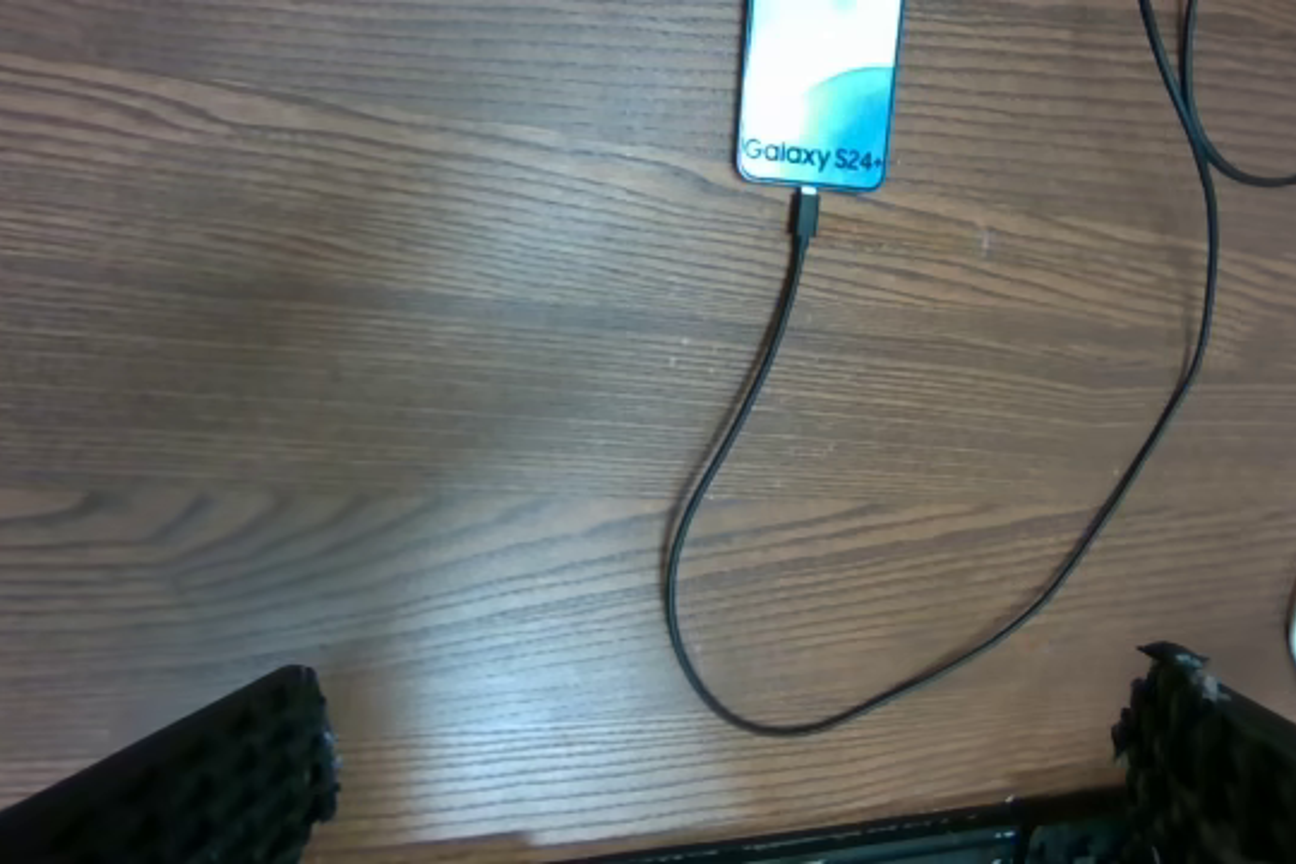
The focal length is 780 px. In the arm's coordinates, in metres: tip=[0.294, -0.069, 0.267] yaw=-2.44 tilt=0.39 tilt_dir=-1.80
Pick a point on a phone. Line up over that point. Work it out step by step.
Phone: pixel (824, 44)
Where the gripper would land: (509, 376)
Error right in the image ≈ 0.144 m
Error up in the image ≈ 0.148 m
Image right, in the arm's axes = (cos(yaw), sin(yaw)) = (cos(-2.44), sin(-2.44)) = (-0.764, -0.645)
Image up, in the arm's axes = (-sin(yaw), cos(yaw)) = (0.645, -0.764)
Move = error right · image right + error up · image up = 0.144 · (-0.764, -0.645) + 0.148 · (0.645, -0.764) = (-0.015, -0.206) m
Goal = tip + move = (0.294, -0.069) + (-0.015, -0.206) = (0.279, -0.275) m
Distance to move = √((-0.015)² + (-0.206)²) = 0.207 m
Lined up before the move (within 0.02 m)? 0.207 ≥ 0.02, so no
